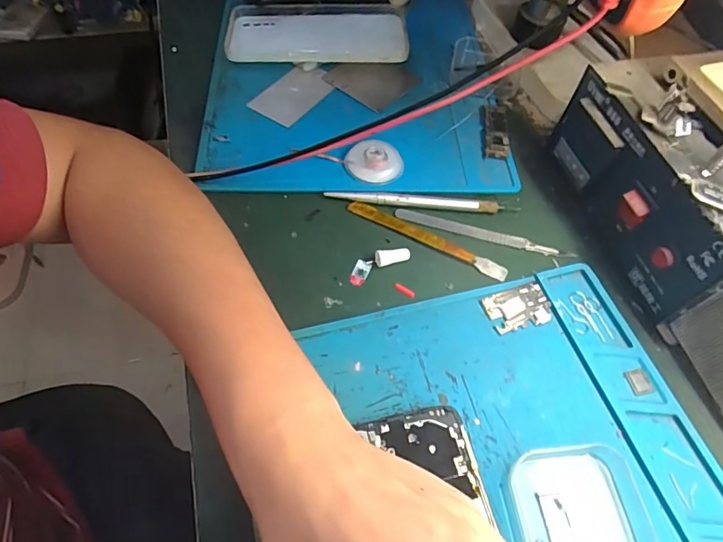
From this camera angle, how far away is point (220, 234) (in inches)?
10.20

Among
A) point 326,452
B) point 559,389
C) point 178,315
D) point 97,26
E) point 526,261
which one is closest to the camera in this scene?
point 326,452

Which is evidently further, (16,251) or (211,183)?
(16,251)

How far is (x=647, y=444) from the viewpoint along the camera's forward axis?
26.7cm

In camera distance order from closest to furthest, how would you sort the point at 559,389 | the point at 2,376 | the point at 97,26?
the point at 559,389 < the point at 97,26 < the point at 2,376

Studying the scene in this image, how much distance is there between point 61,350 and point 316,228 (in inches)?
40.42

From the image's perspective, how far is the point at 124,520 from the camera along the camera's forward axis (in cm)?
38.5

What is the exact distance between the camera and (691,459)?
0.264m

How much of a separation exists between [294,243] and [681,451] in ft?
0.870

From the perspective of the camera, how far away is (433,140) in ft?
1.251

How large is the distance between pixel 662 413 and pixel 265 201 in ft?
0.951

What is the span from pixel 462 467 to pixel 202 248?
0.177 meters

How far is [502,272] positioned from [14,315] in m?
1.184

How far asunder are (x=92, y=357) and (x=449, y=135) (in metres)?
1.051

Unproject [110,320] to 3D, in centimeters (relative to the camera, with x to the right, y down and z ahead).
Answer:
(-59.8, 11.7, 112.7)

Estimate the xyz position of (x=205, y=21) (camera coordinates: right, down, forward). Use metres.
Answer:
(-0.181, -0.289, 0.547)

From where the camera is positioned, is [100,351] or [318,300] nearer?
[318,300]

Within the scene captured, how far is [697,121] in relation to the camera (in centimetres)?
28.1

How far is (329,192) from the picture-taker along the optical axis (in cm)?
35.5

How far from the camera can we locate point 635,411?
275mm

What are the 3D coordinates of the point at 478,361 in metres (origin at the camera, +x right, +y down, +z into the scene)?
(0.072, 0.055, 0.288)

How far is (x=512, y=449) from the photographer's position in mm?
262

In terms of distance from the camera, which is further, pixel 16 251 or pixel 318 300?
pixel 16 251
